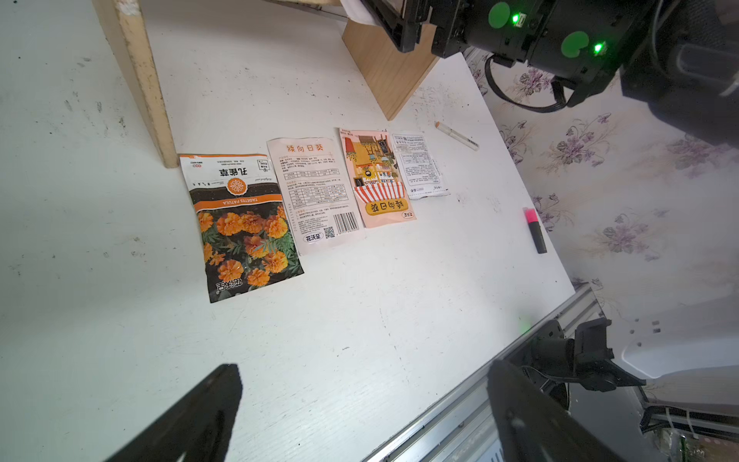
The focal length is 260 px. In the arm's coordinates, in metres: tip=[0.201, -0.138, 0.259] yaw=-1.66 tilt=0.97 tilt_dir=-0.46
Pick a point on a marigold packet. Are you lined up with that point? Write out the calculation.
Marigold packet: at (244, 228)
Spot straight below the gripper: (264, 357)
Error right in the image ~ -0.045 m
Error up in the image ~ 0.141 m
Image right, in the arm's axes = (cos(yaw), sin(yaw)) = (cos(-1.66), sin(-1.66)) = (-0.089, -0.996)
Image up, in the arm's axes = (-sin(yaw), cos(yaw)) = (0.996, -0.089)
Move = error right * image right + error up * image up = -0.045 * (-0.089, -0.996) + 0.141 * (0.996, -0.089) = (0.144, 0.032) m
Target = tip + move = (0.201, -0.138) + (0.144, 0.032) = (0.345, -0.106) m
Distance to move = sqrt(0.144**2 + 0.032**2) = 0.148 m
Lined up (within 0.02 m)? 0.148 >= 0.02, so no
